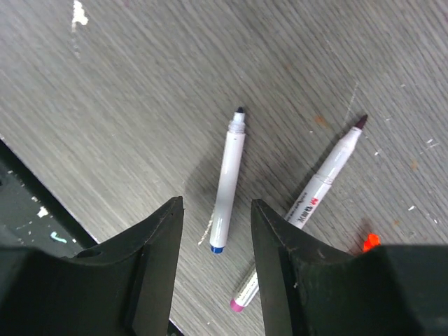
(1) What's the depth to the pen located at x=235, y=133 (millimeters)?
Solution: roughly 138 millimeters
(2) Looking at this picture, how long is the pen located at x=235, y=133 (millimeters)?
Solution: roughly 84 millimeters
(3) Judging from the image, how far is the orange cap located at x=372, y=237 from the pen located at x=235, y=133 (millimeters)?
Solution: roughly 86 millimeters
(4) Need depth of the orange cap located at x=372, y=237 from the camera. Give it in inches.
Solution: roughly 5.4 inches
